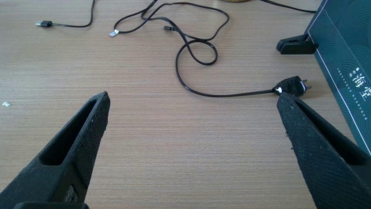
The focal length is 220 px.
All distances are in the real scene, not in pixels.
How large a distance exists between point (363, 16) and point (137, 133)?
1.117 ft

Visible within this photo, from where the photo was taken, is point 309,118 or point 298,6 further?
point 298,6

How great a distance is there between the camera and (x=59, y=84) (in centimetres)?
34.7

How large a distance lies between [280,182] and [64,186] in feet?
0.899

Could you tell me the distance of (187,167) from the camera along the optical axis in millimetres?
284

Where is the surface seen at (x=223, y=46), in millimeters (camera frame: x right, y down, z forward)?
(69, -107, 406)

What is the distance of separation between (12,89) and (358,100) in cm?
51.4

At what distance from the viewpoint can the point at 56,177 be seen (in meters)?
0.066

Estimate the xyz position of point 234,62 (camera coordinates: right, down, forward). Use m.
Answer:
(0.085, -0.073, 0.386)

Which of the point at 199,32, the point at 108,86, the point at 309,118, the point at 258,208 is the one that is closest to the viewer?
the point at 309,118

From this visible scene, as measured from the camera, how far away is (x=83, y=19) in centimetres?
43.8

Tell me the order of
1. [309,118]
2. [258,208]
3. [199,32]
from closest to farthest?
1. [309,118]
2. [258,208]
3. [199,32]

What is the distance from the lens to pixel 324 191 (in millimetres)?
83

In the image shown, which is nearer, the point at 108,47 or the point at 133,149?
the point at 133,149

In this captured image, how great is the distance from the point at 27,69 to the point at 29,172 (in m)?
0.376

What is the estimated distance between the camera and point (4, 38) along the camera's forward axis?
1.324 feet

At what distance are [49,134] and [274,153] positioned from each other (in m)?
0.311

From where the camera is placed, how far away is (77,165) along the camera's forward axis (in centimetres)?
7.7

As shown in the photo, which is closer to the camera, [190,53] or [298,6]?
[190,53]

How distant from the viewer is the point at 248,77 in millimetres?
369

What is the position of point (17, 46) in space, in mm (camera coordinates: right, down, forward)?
(-311, -107, 392)

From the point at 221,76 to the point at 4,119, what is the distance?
335 millimetres

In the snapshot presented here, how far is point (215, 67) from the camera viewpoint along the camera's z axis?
1.239ft
